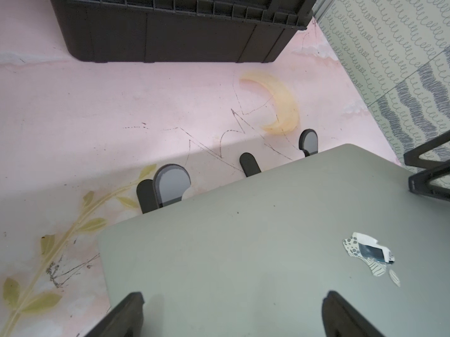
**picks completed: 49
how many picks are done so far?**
49 picks

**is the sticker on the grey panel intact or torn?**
torn, partly peeled off

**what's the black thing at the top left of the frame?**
a black plastic crate or bin

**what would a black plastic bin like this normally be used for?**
storing or carrying things

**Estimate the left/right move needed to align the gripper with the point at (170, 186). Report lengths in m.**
0.050 m left

